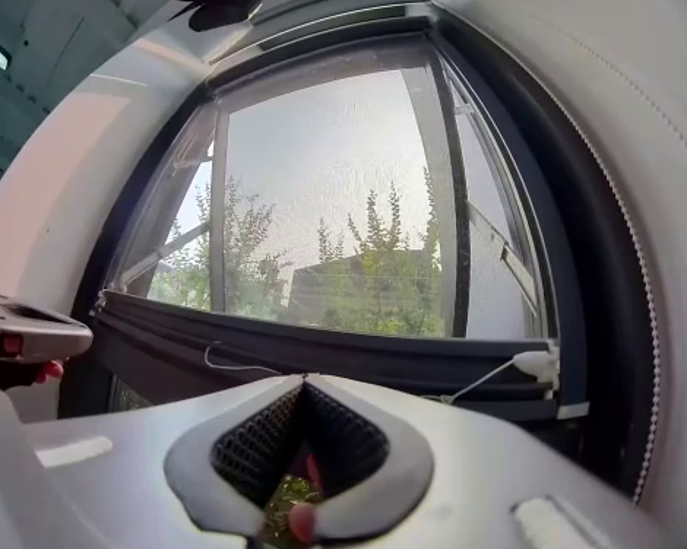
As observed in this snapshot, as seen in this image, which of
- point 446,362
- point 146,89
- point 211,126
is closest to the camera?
point 446,362

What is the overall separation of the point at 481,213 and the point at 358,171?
0.952 ft

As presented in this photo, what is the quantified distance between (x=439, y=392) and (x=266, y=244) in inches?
21.19

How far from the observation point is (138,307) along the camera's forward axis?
244mm

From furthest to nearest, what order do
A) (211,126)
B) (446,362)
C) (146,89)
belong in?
1. (211,126)
2. (146,89)
3. (446,362)

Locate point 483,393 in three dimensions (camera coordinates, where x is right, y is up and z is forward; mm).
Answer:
(115, -95, 159)

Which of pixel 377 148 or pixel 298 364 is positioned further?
pixel 377 148

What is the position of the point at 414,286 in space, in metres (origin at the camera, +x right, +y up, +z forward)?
(0.161, -0.028, 0.504)

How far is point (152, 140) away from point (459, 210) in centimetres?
73.8

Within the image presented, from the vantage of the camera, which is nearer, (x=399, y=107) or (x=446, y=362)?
(x=446, y=362)

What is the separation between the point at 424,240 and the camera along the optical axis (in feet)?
1.620

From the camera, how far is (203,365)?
0.189 metres

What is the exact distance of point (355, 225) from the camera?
527 mm

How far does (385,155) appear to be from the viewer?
1.633 ft

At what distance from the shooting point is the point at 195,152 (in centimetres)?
49.8

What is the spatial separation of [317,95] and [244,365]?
67.3 cm

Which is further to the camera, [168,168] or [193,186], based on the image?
[193,186]

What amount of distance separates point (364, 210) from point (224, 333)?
420 millimetres

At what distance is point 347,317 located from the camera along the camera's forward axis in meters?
0.543

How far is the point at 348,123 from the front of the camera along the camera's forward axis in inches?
19.94

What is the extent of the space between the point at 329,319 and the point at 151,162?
1.935 feet

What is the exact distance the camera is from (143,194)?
0.356 m

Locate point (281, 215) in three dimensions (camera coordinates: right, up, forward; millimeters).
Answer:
(-164, 160, 566)
